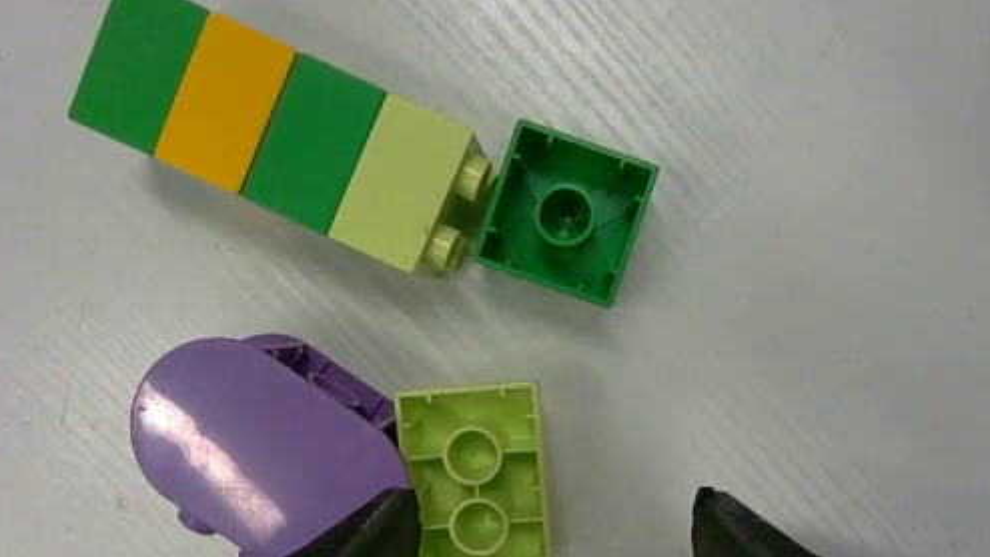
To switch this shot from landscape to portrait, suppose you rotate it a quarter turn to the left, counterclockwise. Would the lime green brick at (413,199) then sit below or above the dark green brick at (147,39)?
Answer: above
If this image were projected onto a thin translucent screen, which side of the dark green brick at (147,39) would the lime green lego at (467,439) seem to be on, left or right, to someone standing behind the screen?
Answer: left
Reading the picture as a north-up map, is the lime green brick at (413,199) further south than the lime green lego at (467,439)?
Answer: no
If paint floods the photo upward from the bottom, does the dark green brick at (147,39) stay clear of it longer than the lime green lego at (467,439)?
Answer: yes
